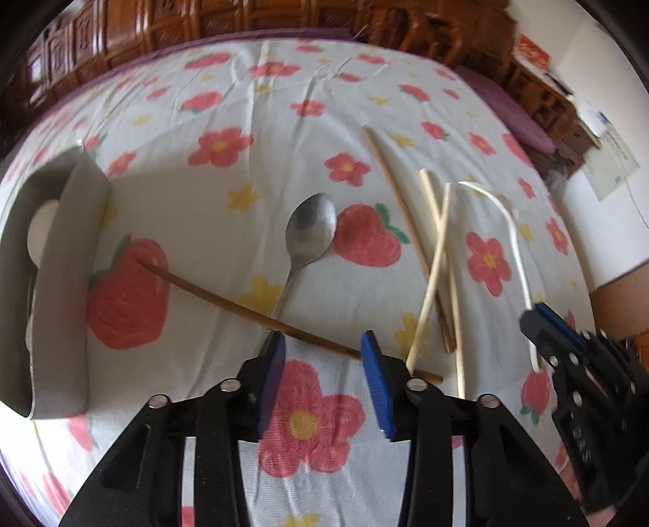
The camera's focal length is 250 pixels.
Which is more close to camera, the dark chopstick at 243,310 or the spot at pixel 428,427?
Answer:
spot at pixel 428,427
What's the distance to the spot at pixel 256,307 from the camera position in cm? Just the number.
Answer:
13.7
please estimate depth for the spot at pixel 344,383
I need it in cm. Just the number.
Answer:
12.8
